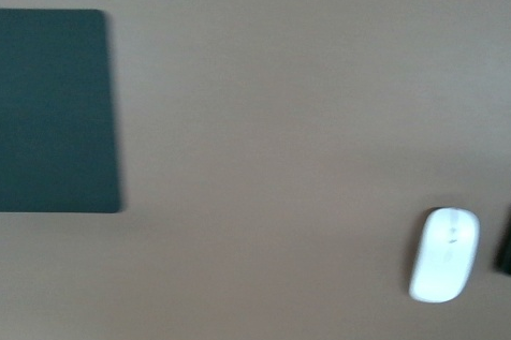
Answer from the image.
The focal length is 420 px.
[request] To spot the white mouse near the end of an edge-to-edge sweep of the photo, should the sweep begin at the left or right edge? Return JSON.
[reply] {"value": "left"}
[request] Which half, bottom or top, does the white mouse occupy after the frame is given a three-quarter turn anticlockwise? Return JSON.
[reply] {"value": "bottom"}
